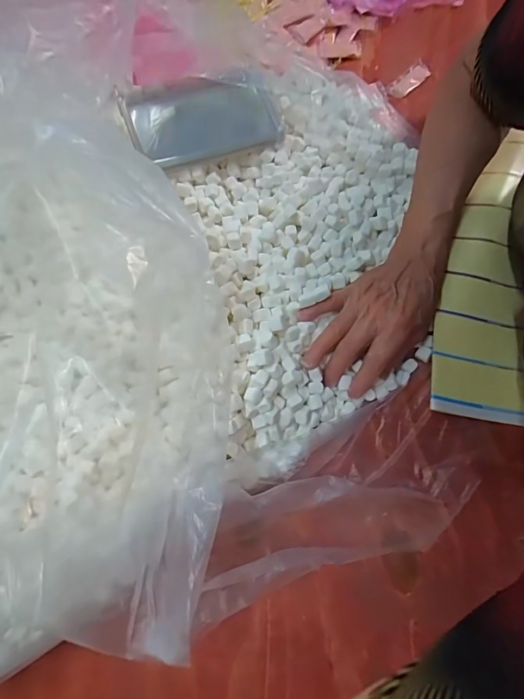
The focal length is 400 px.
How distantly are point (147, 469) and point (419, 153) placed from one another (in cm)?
38.4

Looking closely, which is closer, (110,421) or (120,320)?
(110,421)

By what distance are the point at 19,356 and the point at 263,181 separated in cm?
27.6

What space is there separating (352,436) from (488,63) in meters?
0.326

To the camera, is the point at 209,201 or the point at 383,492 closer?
the point at 383,492

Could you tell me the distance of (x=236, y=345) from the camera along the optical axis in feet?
1.062

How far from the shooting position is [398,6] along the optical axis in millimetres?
461

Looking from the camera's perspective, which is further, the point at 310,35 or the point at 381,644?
the point at 310,35

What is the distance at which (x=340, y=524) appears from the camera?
0.337 metres

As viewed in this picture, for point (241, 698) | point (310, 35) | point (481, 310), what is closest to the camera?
point (241, 698)

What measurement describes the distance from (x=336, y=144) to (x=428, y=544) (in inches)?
15.32

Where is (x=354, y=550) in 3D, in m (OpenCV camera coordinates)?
(0.077, 0.167, 0.329)

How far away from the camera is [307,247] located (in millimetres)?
374

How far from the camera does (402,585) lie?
1.106 ft

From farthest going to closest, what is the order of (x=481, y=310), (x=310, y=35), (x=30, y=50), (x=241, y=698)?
(x=310, y=35) → (x=481, y=310) → (x=241, y=698) → (x=30, y=50)

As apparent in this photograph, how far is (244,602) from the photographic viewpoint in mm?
297

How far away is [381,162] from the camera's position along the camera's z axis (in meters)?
0.399

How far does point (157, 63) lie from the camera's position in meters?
0.433

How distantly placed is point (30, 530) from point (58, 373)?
0.120 m

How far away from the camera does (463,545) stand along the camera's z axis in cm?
33.9

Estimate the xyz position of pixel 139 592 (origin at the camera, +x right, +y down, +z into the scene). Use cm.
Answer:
(-8.2, 16.2, 26.5)

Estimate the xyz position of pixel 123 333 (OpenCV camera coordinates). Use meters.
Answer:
(-0.126, -0.015, 0.362)

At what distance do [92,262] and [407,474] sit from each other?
1.133 feet
